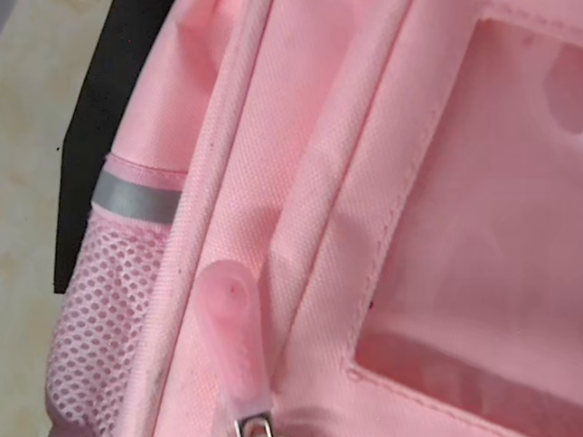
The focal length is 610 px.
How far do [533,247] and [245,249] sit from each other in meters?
0.069

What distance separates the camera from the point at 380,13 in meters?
0.139

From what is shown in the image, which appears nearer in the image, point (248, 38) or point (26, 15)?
point (248, 38)

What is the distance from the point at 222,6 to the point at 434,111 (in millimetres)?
69

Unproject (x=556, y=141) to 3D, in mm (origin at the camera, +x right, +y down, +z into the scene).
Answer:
(61, -17, 141)

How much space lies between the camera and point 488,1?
0.137m

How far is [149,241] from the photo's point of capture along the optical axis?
0.173 m

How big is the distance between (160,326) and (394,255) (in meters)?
0.061

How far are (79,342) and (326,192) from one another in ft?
0.290

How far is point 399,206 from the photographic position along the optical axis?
0.144 meters

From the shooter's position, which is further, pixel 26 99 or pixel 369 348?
pixel 26 99

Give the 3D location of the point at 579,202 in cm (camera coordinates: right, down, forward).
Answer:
(6.6, -0.4, 14.3)

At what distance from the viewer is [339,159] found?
0.143 metres

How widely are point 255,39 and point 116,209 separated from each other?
0.062 metres

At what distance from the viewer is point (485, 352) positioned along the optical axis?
147mm

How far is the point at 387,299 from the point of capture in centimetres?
14.7

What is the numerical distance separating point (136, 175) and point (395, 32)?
3.19 inches

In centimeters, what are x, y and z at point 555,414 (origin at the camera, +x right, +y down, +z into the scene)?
(6.2, 4.3, 14.5)

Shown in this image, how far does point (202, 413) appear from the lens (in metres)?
0.154

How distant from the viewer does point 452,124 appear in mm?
142
